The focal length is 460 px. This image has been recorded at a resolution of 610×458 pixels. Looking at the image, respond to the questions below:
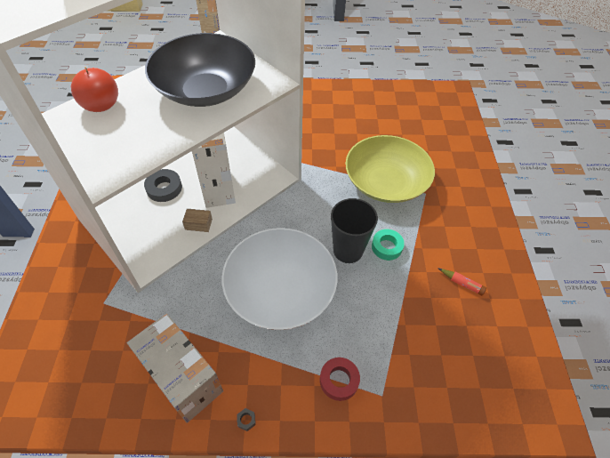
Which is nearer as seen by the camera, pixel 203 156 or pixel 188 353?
pixel 188 353

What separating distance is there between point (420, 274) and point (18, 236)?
1827 mm

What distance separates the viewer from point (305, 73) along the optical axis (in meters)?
2.67

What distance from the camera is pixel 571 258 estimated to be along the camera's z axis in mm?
1959

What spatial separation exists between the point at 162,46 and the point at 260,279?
16.56 inches

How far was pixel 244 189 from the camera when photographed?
925 mm

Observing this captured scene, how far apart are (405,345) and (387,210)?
0.914 ft

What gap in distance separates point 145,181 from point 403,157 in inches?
21.08

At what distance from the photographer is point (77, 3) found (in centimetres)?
45.1

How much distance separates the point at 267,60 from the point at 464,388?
0.62 m

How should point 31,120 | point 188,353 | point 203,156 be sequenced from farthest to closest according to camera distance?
point 203,156, point 188,353, point 31,120

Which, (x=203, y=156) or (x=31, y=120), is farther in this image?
(x=203, y=156)

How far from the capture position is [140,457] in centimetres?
148.0

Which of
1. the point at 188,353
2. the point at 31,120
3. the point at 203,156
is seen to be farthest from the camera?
the point at 203,156

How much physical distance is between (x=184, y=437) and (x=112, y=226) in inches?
16.36

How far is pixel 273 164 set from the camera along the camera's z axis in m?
0.97

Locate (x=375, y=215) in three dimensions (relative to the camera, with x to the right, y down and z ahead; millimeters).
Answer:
(119, -23, 771)

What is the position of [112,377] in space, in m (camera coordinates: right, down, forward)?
(-0.299, 0.231, 0.710)

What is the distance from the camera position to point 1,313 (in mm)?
1756

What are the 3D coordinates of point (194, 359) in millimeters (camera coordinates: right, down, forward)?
(-155, 183, 641)

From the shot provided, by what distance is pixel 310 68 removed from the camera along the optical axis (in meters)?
2.69

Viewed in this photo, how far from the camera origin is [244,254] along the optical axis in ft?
2.62
